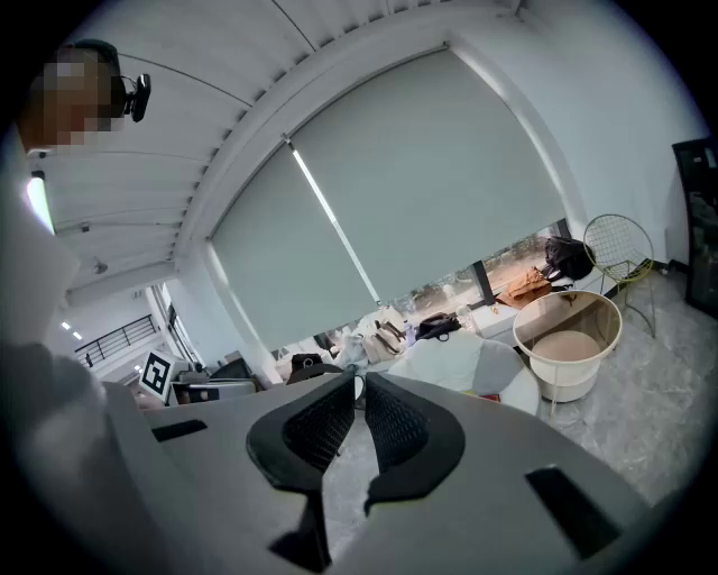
**what is distance of the seat at x=466, y=366 to the camera
[millimeters] Just the number.**
843

**How far away from the viewer does the spot at x=228, y=349 sit (millimeters)? Just the number.**
1971

**From this vantage point, how far off is the spot at x=434, y=216 (millimeters)? Just the number.**
1088

